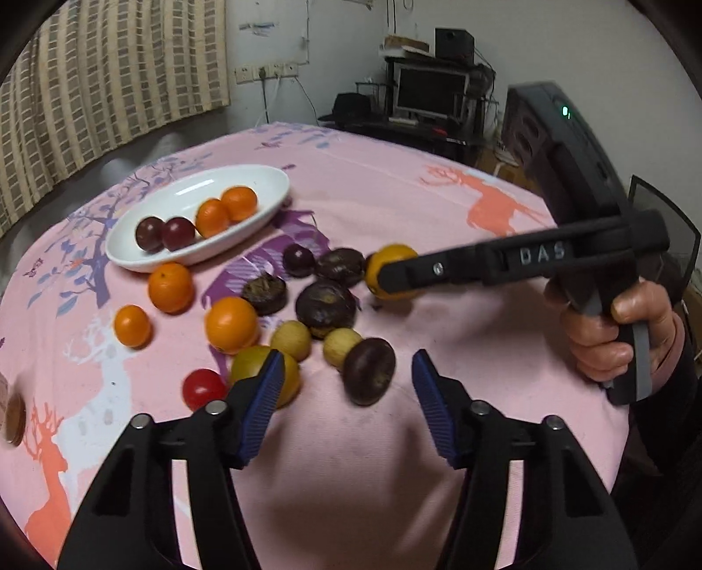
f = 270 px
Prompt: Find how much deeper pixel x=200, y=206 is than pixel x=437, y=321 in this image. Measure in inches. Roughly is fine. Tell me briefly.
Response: In this image, pixel x=200, y=206 is behind pixel x=437, y=321 by roughly 2 in.

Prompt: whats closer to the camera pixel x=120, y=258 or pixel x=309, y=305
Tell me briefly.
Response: Weighing pixel x=120, y=258 against pixel x=309, y=305 for camera distance, the nearer is pixel x=309, y=305.

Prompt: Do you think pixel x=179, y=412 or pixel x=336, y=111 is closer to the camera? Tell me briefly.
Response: For pixel x=179, y=412 versus pixel x=336, y=111, closer to the camera is pixel x=179, y=412.

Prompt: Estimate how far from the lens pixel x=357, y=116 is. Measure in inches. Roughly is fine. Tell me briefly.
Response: The distance between the lens and pixel x=357, y=116 is 44 in.

